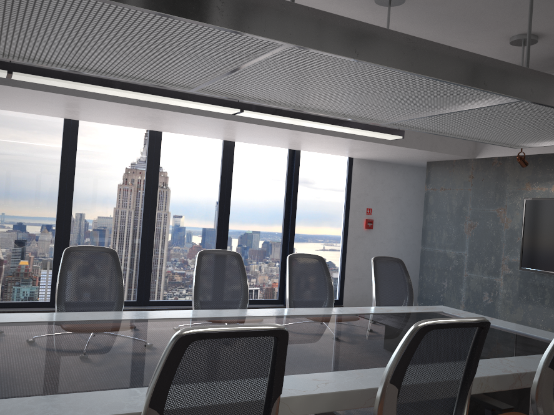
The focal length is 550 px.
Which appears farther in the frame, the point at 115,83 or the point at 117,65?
the point at 115,83

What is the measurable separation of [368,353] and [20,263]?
5.49m

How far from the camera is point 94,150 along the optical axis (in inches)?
296

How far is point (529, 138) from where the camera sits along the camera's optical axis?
481 cm

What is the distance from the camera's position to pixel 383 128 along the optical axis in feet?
19.9

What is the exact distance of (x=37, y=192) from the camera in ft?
23.6

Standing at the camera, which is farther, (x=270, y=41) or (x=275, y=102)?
(x=275, y=102)

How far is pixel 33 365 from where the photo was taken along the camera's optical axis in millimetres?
2489

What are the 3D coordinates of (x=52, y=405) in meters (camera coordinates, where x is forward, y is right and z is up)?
(2.01, -0.82, -0.73)

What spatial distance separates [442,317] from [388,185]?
538 cm

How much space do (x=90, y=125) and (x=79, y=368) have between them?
5562 millimetres

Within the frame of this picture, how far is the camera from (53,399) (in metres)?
2.08

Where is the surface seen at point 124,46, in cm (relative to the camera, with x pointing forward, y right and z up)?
(284, -79, 83)

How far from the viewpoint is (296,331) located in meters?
3.64

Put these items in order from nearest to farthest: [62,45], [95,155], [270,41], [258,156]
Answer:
[270,41] → [62,45] → [95,155] → [258,156]

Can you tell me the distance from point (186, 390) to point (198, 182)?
21.6 feet

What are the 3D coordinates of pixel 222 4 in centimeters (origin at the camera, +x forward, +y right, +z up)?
(238, -23, 87)

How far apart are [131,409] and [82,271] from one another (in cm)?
220

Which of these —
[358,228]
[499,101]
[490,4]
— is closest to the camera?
[499,101]

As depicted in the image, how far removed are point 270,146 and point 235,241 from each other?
1.61m

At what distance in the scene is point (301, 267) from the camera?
496cm

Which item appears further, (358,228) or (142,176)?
(358,228)

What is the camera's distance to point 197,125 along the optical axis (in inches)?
271
